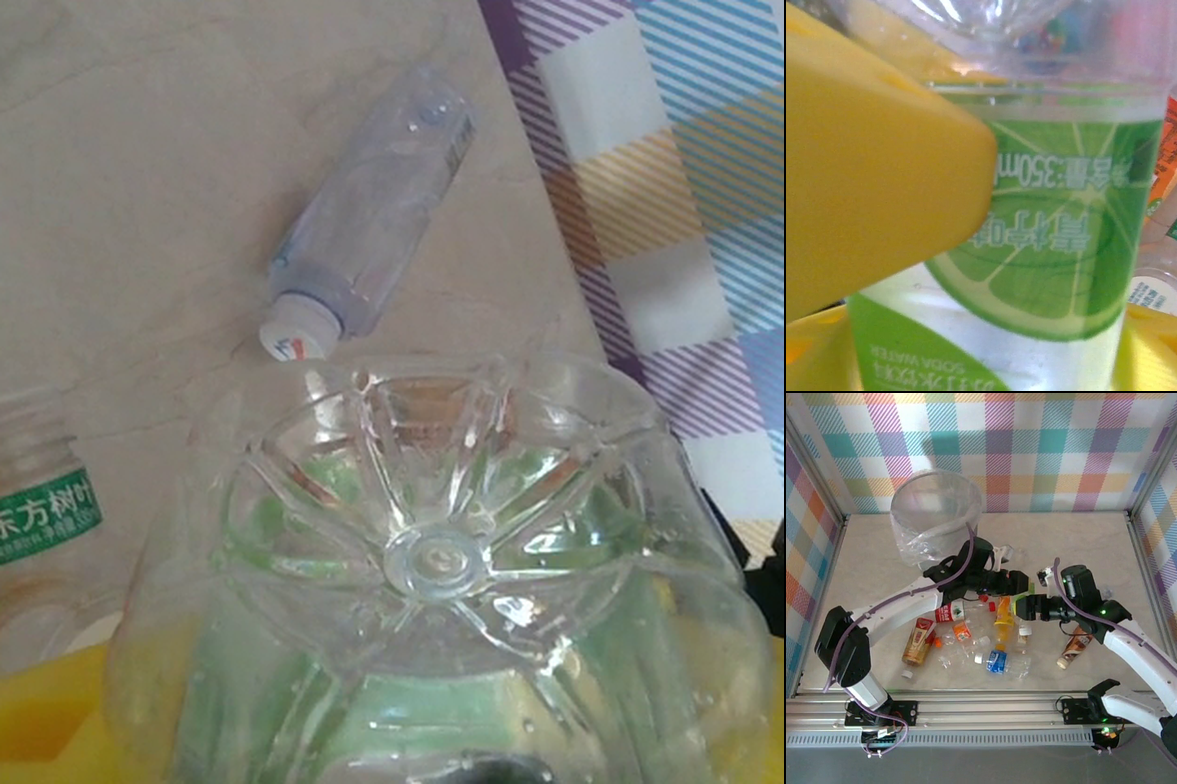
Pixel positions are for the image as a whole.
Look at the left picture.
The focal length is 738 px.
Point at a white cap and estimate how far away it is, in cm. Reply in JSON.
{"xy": [300, 328], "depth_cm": 31.0}
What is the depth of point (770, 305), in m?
0.569
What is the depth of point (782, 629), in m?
0.152
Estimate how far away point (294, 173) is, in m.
0.368
